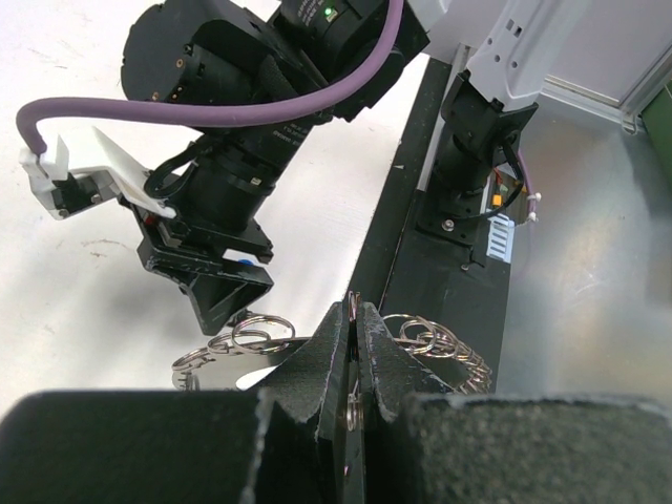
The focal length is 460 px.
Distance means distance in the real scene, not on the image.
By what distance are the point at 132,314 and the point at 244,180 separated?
186 millimetres

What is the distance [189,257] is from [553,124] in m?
0.582

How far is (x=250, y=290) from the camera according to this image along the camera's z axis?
14.05 inches

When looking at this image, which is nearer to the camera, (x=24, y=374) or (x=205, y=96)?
(x=205, y=96)

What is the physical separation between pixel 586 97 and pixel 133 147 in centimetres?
66.1

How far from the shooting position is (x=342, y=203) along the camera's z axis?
513 mm

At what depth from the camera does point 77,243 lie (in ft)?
1.429

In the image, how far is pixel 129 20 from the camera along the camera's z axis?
624 mm

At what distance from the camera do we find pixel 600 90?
69.7cm

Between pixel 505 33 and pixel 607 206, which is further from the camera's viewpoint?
pixel 607 206

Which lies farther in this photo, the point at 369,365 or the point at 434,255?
the point at 434,255

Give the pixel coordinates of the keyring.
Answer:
[245,344]

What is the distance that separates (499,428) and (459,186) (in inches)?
20.63

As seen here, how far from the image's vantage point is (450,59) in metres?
0.730

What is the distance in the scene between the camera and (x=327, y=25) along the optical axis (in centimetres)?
26.1

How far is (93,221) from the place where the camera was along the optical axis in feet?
1.479

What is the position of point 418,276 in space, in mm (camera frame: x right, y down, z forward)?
(87, 26, 475)

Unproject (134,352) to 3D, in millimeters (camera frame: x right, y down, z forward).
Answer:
(-168, 84, 389)
